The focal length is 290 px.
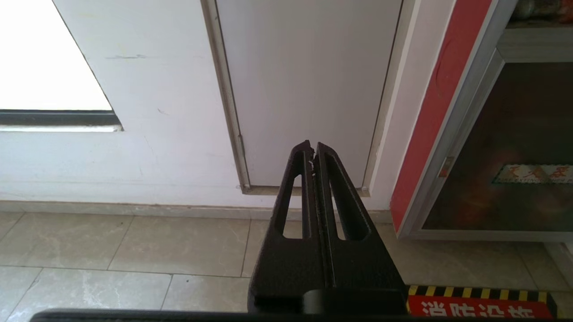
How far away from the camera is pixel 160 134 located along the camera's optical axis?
3.630 ft

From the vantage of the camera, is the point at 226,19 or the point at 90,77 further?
the point at 90,77

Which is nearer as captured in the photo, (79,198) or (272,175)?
(272,175)

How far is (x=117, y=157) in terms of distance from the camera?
1.21m

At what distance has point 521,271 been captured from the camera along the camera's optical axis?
47.12 inches

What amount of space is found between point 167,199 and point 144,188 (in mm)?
111

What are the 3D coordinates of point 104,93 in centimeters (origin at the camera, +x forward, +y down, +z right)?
(99.5, -24.1, -62.3)

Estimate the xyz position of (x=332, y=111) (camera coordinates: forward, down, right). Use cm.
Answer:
(101.6, -18.3, 15.3)

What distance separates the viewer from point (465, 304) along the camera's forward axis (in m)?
1.12

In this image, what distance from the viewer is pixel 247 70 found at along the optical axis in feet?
3.06

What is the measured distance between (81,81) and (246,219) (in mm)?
861

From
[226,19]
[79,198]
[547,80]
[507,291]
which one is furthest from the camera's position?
[79,198]

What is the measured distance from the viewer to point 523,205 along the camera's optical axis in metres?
0.99

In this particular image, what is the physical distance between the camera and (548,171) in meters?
0.87

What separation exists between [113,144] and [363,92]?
97.3cm

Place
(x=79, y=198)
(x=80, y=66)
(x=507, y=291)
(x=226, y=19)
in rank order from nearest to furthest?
1. (x=226, y=19)
2. (x=80, y=66)
3. (x=507, y=291)
4. (x=79, y=198)

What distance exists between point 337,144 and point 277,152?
0.23 metres

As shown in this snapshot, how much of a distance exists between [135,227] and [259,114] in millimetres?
881

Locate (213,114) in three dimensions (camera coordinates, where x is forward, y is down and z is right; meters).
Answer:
(1.025, -0.173, -0.258)

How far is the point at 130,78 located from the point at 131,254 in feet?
2.62

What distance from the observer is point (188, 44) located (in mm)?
858

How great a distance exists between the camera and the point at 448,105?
763 mm
